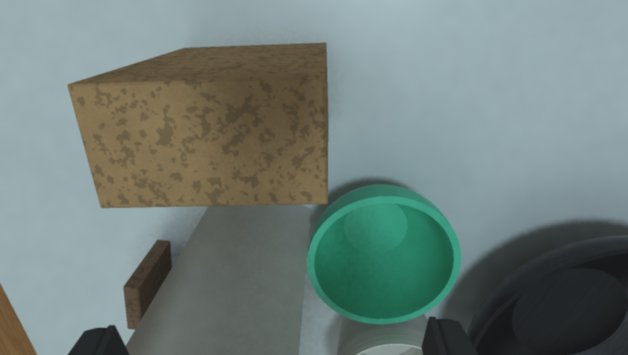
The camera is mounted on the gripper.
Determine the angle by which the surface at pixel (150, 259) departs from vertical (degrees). 0
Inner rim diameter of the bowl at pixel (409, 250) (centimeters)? 7.8
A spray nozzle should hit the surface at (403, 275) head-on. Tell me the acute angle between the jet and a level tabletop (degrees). 29
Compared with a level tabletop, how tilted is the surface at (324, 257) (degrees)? 67
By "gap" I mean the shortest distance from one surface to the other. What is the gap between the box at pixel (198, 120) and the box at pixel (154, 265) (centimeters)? 8.9
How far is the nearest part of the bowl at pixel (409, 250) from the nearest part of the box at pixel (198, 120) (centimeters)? 3.6
